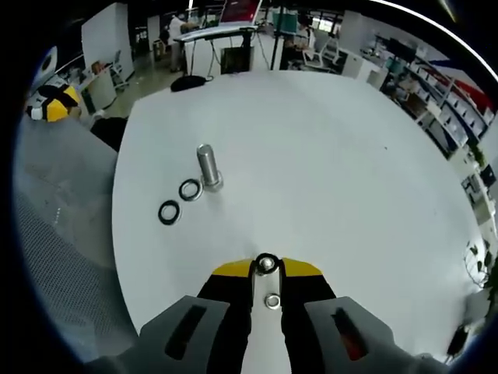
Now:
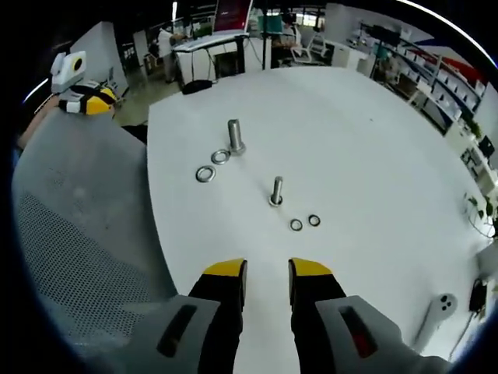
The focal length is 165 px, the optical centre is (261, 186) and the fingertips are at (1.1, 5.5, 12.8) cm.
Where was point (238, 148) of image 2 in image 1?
[213, 182]
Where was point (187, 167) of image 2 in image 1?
[152, 197]
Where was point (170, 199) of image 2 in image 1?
[130, 237]
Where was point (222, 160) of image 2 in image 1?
[191, 195]
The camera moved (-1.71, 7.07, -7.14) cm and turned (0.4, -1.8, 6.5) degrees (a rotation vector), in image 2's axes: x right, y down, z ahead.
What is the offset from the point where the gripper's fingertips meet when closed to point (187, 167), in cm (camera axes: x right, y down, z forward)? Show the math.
In image 1: (152, 197)
Lens distortion: too large to triangulate
Depth ≈ 28.1 cm
Right of the camera ≈ -13.7 cm
Down from the camera ≈ -3.6 cm
Offset = (right, down, depth) - fingertips = (-13.7, -3.6, 28.1) - (1.1, 5.5, 12.8) = (-14.8, -9.1, 15.3) cm
Between the fingers? no
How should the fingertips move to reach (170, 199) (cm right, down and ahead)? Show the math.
In image 1: (130, 237)
Lens distortion: too large to triangulate
Depth ≈ 24.4 cm
Right of the camera ≈ -15.1 cm
Down from the camera ≈ 2.1 cm
Offset = (right, down, depth) - fingertips = (-15.1, 2.1, 24.4) - (1.1, 5.5, 12.8) = (-16.2, -3.4, 11.6) cm
Between the fingers? no
